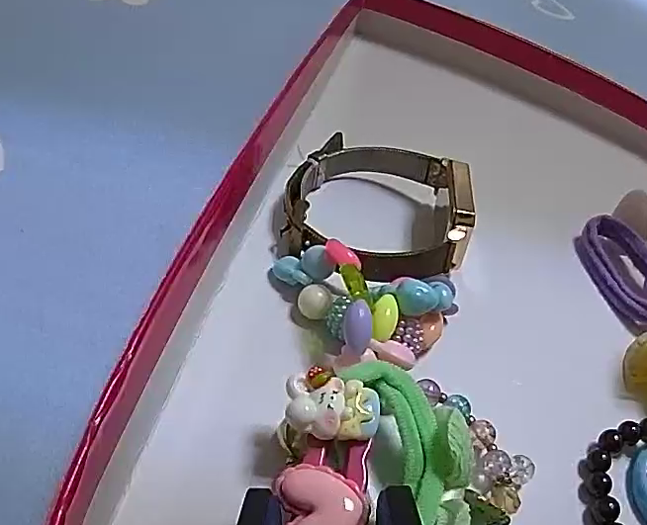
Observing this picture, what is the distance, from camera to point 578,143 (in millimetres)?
280

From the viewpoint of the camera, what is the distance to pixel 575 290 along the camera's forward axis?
211 mm

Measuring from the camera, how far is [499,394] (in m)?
0.172

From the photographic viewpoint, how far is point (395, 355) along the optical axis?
15.8 cm

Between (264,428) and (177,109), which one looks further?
(177,109)

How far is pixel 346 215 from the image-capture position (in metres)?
0.206

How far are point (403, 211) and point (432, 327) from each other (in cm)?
5.5

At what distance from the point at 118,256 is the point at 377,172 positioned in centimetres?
9.8

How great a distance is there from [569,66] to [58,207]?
0.798ft

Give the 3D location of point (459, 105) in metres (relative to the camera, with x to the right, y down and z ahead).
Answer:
(0.062, -0.073, 0.273)

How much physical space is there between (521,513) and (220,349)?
0.092 m

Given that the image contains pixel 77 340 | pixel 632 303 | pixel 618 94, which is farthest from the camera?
pixel 618 94

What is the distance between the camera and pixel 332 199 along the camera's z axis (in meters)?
0.209

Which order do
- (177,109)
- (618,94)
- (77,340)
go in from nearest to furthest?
(77,340), (177,109), (618,94)

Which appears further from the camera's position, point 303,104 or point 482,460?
point 303,104

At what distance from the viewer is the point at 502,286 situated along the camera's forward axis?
0.202 m

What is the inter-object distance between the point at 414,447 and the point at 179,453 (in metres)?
0.056

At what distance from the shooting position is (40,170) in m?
0.194

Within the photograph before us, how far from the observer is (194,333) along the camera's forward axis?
0.159 meters

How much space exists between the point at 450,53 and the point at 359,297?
0.181 metres

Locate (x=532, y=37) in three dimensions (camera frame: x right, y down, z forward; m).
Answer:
(0.128, -0.143, 0.350)

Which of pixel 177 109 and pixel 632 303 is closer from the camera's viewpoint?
pixel 632 303

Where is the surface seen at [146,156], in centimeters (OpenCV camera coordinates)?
(-6.1, -3.8, 20.8)
